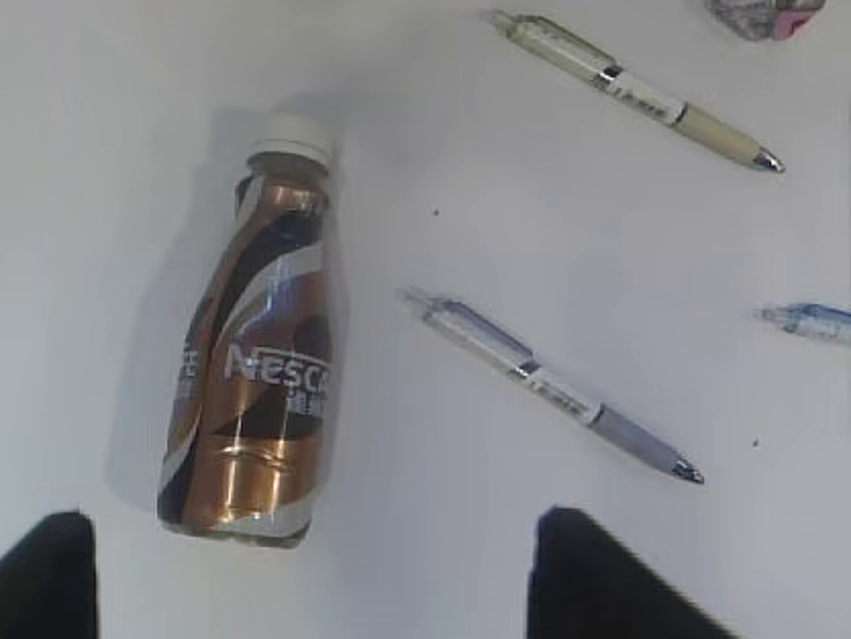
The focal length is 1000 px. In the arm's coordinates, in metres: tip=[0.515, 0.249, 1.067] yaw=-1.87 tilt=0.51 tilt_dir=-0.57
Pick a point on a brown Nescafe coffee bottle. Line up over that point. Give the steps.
Brown Nescafe coffee bottle: pixel (239, 474)
Where the gripper would land: (209, 485)
Offset right in the image: about 0.010 m
Offset up in the image: about 0.004 m
Image right, in the arm's axes = (cos(yaw), sin(yaw)) = (cos(-1.87), sin(-1.87)) = (-0.295, -0.956)
Image up, in the arm's axes = (-sin(yaw), cos(yaw)) = (0.956, -0.295)
Move = offset right * image right + offset up * image up = 0.010 * (-0.295, -0.956) + 0.004 * (0.956, -0.295) = (0.001, -0.011) m
Goal = tip + move = (0.515, 0.249) + (0.001, -0.011) = (0.516, 0.238) m
Length of the move = sqrt(0.001^2 + (-0.011)^2) = 0.011 m
Already lined up (within 0.02 m)? 0.011 < 0.02, so yes
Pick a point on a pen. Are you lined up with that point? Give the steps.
Pen: pixel (537, 35)
Where the gripper would land: (209, 485)
Offset right in the image: about 0.143 m
Offset up in the image: about 0.193 m
Image right, in the arm's axes = (cos(yaw), sin(yaw)) = (cos(-1.87), sin(-1.87)) = (-0.295, -0.956)
Image up, in the arm's axes = (-sin(yaw), cos(yaw)) = (0.956, -0.295)
Move = offset right * image right + offset up * image up = 0.143 * (-0.295, -0.956) + 0.193 * (0.956, -0.295) = (0.142, -0.194) m
Goal = tip + move = (0.515, 0.249) + (0.142, -0.194) = (0.657, 0.055) m
Length of the move = sqrt(0.142^2 + (-0.194)^2) = 0.240 m
Lined up (within 0.02 m)? 0.240 >= 0.02, so no
